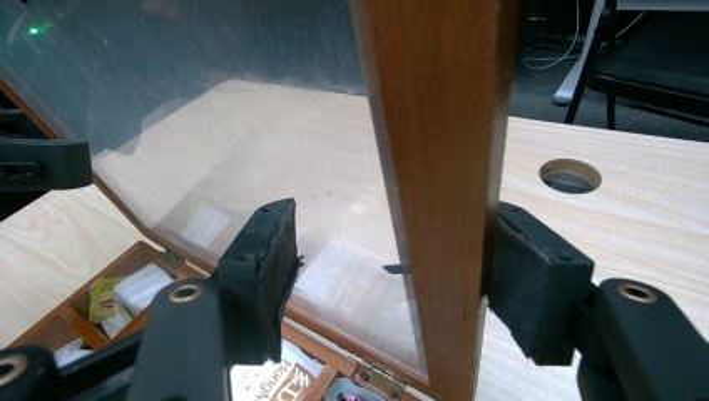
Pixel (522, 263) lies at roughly 2.9 in from the camera.
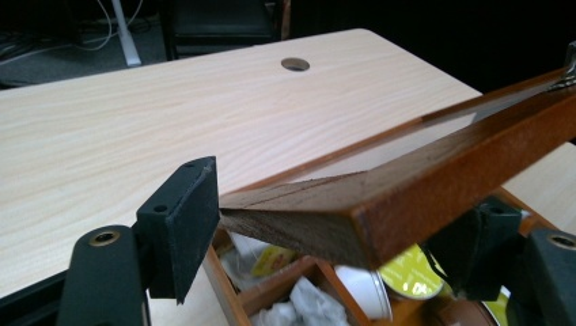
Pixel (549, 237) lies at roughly 2.5 in from the camera.
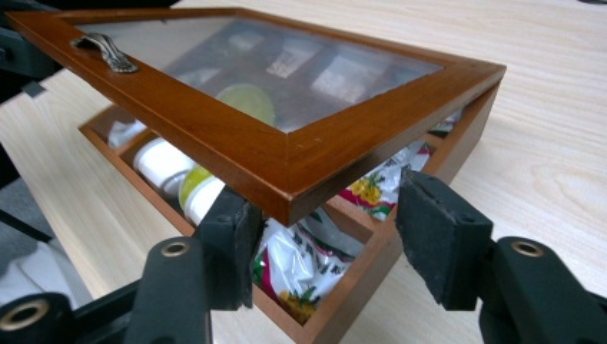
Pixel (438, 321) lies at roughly 6.6 in from the camera.
